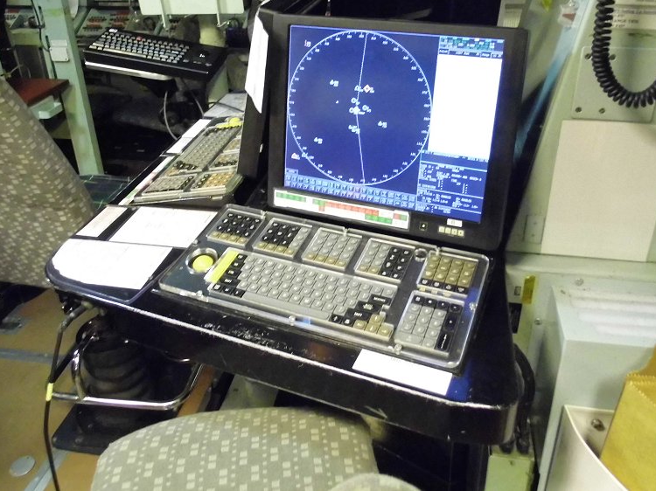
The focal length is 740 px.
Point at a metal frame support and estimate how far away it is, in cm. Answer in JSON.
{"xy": [61, 46], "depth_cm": 264.5}
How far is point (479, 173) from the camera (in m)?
1.209
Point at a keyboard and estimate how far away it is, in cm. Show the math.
Position in the image: (336, 283)
Endpoints: (184, 254), (478, 312)
Size in pixels = sqrt((478 - 184)**2 + (312 - 254)**2) = 300 px
True size ~ 48.5 cm
Depth = focal length * true size / size in pixels = 740 * 48.5 / 300 = 119.6 cm
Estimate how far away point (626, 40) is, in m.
1.125
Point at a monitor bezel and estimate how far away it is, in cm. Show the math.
Position in the image: (500, 133)
Endpoints: (268, 59), (511, 168)
Size in pixels = sqrt((511 - 268)**2 + (168 - 59)**2) = 266 px
True size ~ 43.6 cm
Depth = focal length * true size / size in pixels = 740 * 43.6 / 266 = 121.3 cm
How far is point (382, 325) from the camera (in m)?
1.118
